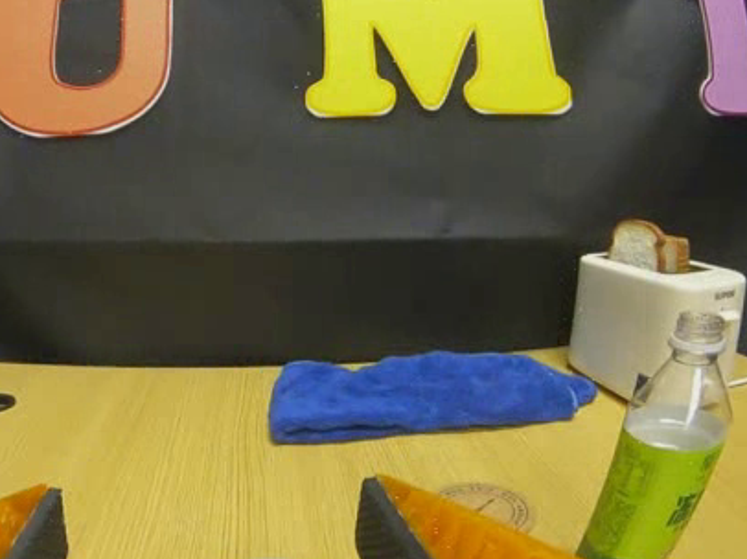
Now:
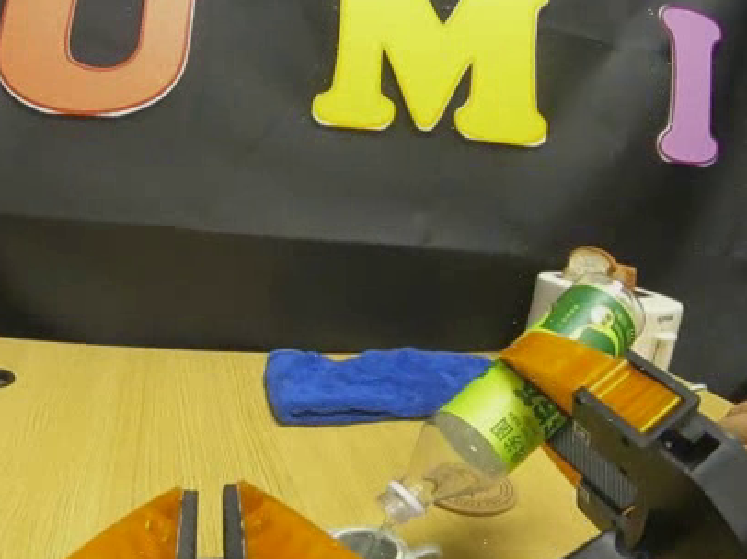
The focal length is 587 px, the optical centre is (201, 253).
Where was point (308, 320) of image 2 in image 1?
[331, 329]
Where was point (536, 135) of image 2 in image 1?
[559, 101]
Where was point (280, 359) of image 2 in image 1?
[290, 372]
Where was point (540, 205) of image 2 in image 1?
[573, 178]
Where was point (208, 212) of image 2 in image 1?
[209, 221]
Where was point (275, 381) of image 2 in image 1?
[278, 396]
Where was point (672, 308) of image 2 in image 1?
[733, 281]
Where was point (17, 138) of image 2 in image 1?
[14, 165]
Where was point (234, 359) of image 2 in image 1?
[245, 375]
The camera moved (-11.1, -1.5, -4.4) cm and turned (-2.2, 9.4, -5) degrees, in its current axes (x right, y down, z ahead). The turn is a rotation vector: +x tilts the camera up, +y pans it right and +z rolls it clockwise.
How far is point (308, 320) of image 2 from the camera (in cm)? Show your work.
Same point in image 1: (331, 329)
Lens distortion: too large to triangulate
Depth by eye ≈ 76.5 cm
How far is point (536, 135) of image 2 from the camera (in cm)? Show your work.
Same point in image 1: (559, 101)
Lens distortion: too large to triangulate
Depth by eye ≈ 71.7 cm
